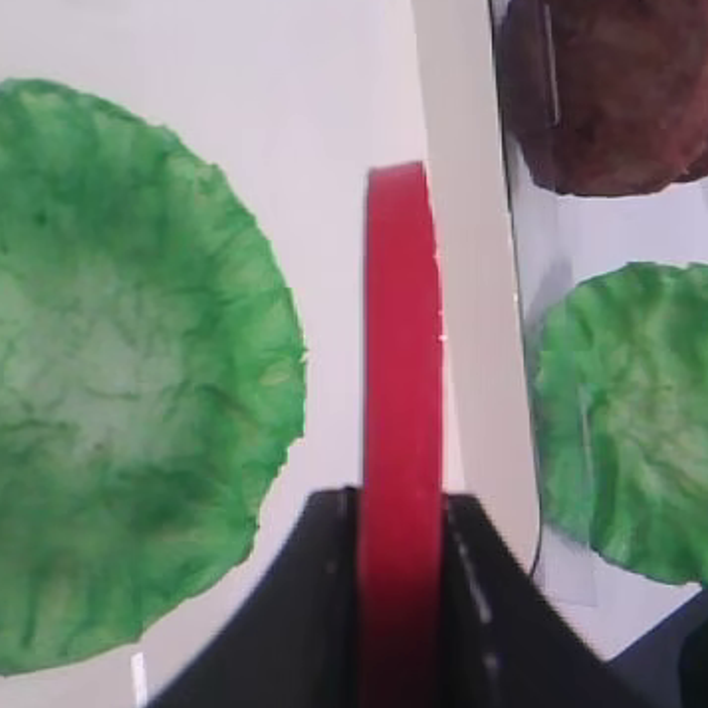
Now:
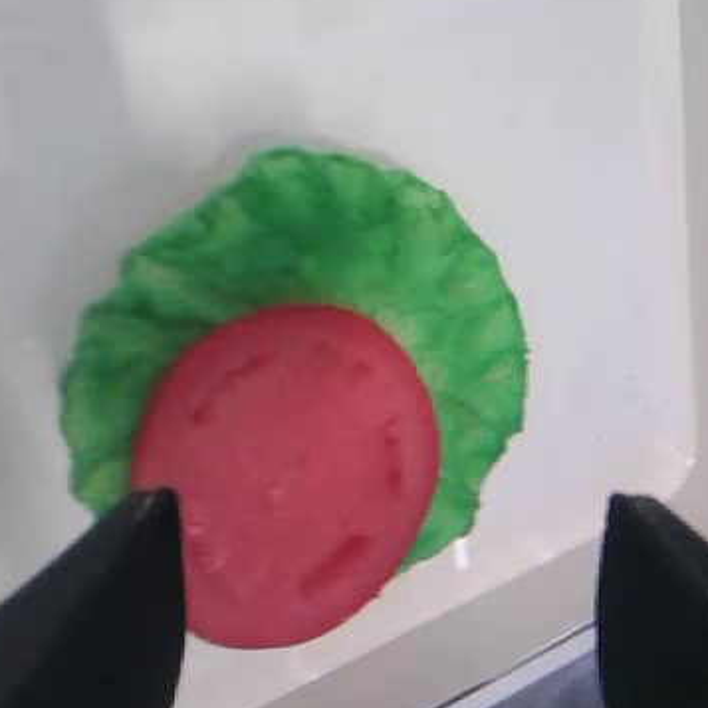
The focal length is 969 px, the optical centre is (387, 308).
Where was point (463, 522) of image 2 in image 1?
[239, 546]
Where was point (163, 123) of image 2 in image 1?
out of view
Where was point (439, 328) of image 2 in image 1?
[211, 314]
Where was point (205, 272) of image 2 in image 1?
out of view
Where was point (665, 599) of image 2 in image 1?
on the gripper
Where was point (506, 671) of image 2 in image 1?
out of view
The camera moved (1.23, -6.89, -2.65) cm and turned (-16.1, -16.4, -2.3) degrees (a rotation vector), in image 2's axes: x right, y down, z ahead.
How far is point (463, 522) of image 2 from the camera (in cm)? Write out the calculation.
In image 1: (239, 546)
Lens distortion: small
With the camera's turn undone = (239, 546) rotated by (16.1, 16.4, 2.3) degrees = (517, 267)
Parallax in y = 267 − 522 = -255 px
Pixels from centre = 267 − 308 = -41 px
Depth = (focal length × move down − pixels from centre × move ahead) ÷ parallax = (969 × (-6.89) − (-41) × (-2.65)) ÷ (-255) = (-6676.41 − 108.65) ÷ (-255) = -6785.06 ÷ (-255) = 26.6 cm
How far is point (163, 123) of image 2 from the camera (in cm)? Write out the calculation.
In image 1: out of view, so can't triangulate
Depth ≈ 22.2 cm
